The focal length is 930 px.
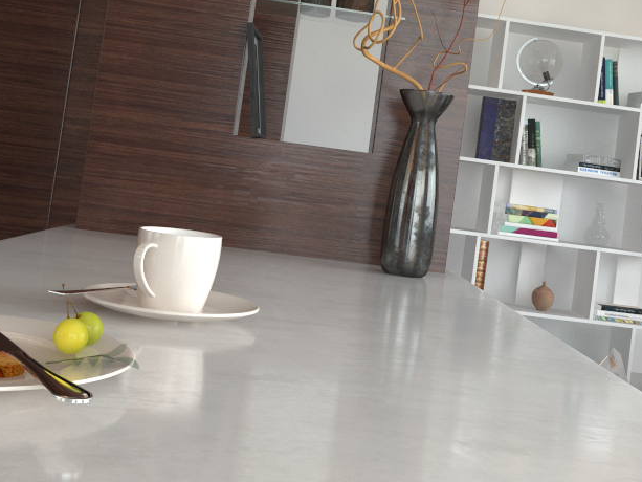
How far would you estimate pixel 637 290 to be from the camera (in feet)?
15.9

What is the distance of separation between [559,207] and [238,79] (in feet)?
10.9

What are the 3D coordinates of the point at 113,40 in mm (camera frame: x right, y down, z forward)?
(-403, -391, 1804)

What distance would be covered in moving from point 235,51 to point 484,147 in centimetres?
293

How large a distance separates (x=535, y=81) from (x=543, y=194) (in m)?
0.61

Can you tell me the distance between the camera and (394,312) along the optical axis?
3.95 feet

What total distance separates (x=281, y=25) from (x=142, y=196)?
4.52 feet

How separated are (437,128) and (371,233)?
25 cm

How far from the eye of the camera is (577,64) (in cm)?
478

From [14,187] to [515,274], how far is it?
2.72 metres

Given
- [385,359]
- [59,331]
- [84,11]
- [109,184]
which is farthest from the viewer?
[84,11]

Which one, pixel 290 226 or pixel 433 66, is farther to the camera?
pixel 290 226

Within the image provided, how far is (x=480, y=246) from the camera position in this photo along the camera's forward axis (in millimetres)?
4596

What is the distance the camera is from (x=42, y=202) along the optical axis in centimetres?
306

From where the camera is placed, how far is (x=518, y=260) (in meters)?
4.85

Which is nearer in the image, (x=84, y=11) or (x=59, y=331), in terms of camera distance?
(x=59, y=331)

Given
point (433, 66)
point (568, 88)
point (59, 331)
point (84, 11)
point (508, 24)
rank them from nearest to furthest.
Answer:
point (59, 331) → point (433, 66) → point (84, 11) → point (508, 24) → point (568, 88)

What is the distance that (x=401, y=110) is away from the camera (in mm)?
1829

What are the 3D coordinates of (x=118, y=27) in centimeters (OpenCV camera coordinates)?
(-39, -42, 180)

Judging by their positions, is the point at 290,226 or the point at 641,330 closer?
the point at 290,226

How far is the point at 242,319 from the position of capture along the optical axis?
101 cm

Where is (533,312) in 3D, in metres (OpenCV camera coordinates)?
(1.05, 0.35, 4.56)

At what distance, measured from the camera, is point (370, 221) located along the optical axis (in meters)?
1.84
